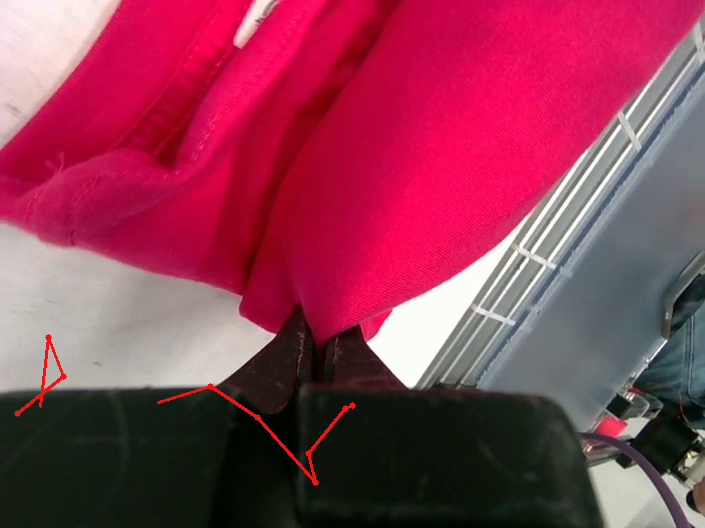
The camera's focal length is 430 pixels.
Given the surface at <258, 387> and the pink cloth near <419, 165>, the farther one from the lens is the pink cloth near <419, 165>.
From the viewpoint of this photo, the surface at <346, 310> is 4 inches away.
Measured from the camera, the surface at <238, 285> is 6 inches away.
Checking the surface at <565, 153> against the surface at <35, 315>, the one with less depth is the surface at <565, 153>.
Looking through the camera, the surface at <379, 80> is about 4 inches away.
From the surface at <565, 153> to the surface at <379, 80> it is 2 inches.
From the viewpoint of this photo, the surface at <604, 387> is 24 inches away.
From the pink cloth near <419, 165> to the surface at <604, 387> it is 26 inches.
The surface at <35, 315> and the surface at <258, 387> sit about 4 inches from each other.
